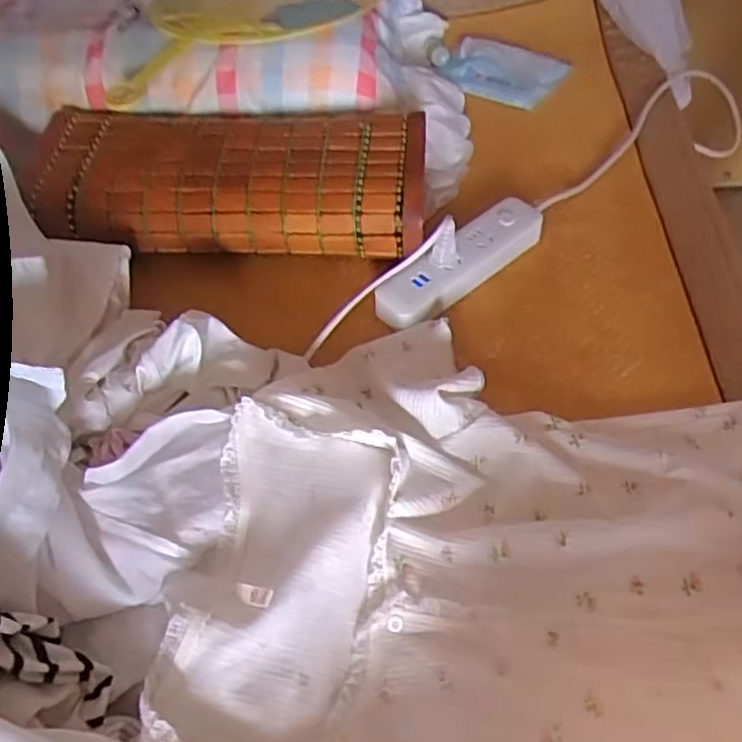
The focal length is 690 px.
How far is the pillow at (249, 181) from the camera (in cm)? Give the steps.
Endpoints: (28, 181), (425, 184)
True size ≈ 39.2 cm
Size in the image = √((425 − 28)² + (184 − 181)²) = 397 px
Depth = focal length × true size ÷ size in the image = 690 × 39.2 ÷ 397 = 68.1 cm
